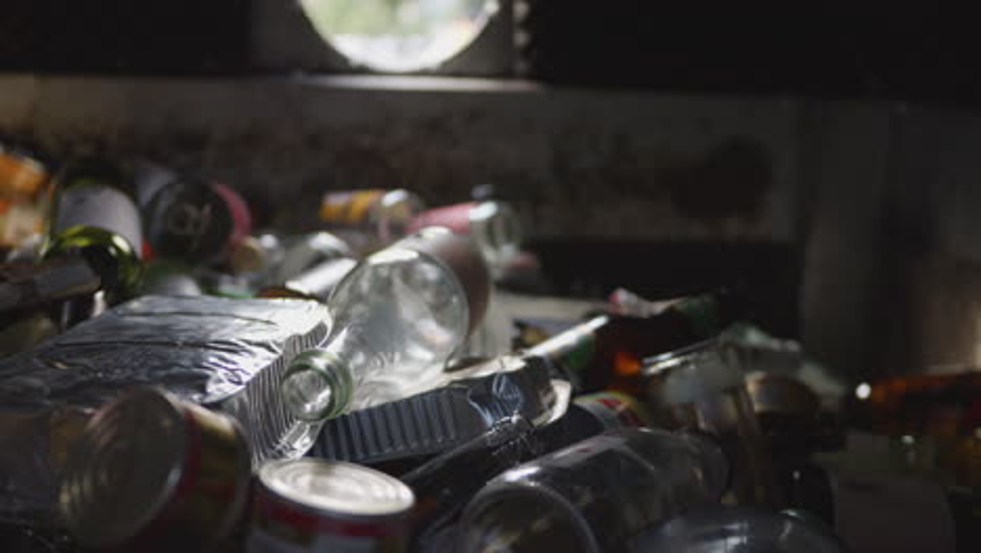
Prompt: Let me know the length of the metal lid at 338,487. I need it in inches.
Response: approx. 3.1 inches

Prompt: Let me know the length of the tin can rim at 334,510. I need it in inches.
Response: approx. 3.1 inches

Prompt: Exceeds 2.6 inches in width: the clear plastic bottle at 390,323?
Response: yes

Prompt: The metal lid at 338,487 vs the clear plastic bottle at 390,323, which is nearer the lens?
Response: the metal lid

Prompt: Looking at the amber beer bottle at 636,340, how wide is it? I need it in inches.
Response: approx. 2.2 inches

Prompt: To grasp the green glass bottle at 97,223, what opening width is needed? I need it in inches.
Response: approx. 2.9 inches

